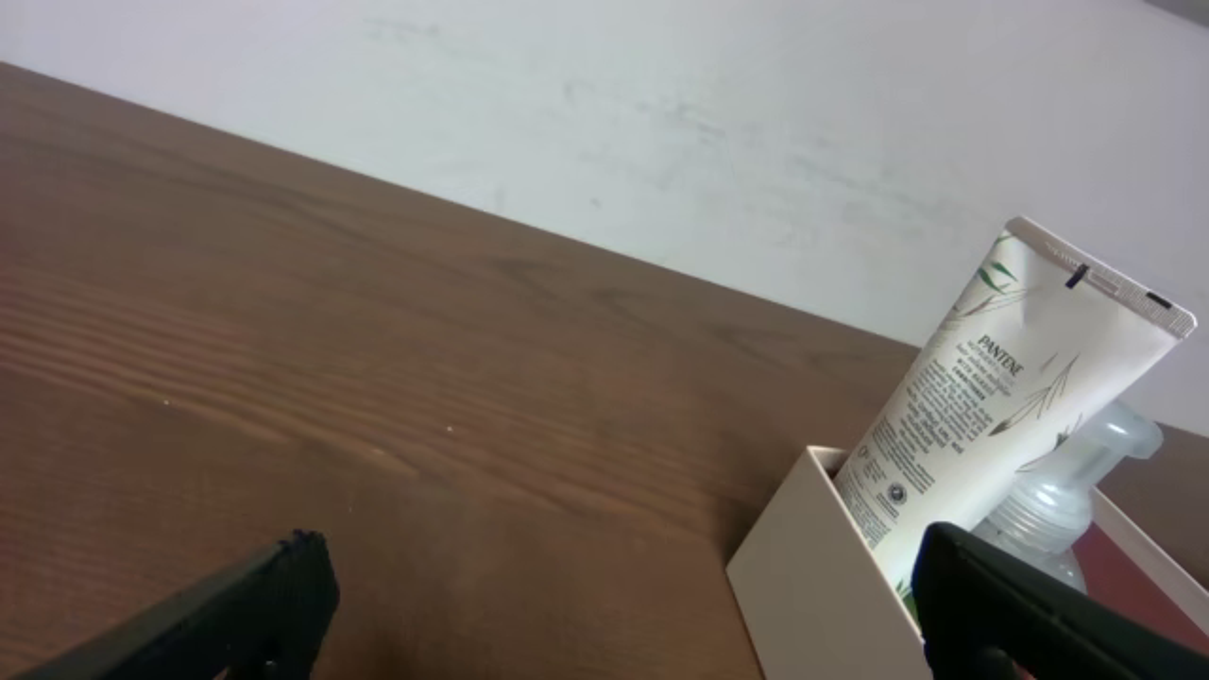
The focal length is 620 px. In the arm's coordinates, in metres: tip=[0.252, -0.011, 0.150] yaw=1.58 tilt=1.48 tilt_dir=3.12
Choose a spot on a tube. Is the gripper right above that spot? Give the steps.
Tube: at (1051, 333)
Spot straight below the gripper: below the image
Error right in the image ≈ 0.149 m
Error up in the image ≈ 0.112 m
Image right, in the arm's axes = (cos(yaw), sin(yaw)) = (cos(1.58), sin(1.58)) = (-0.009, 1.000)
Image up, in the arm's axes = (-sin(yaw), cos(yaw)) = (-1.000, -0.009)
Move = error right × image right + error up × image up = 0.149 × (-0.009, 1.000) + 0.112 × (-1.000, -0.009) = (-0.113, 0.148) m
New position = tip + move = (0.252, -0.011) + (-0.113, 0.148) = (0.139, 0.137) m
Length of the move = √((-0.113)² + 0.148²) = 0.186 m
Lined up (within 0.02 m)? 0.186 ≥ 0.02, so no
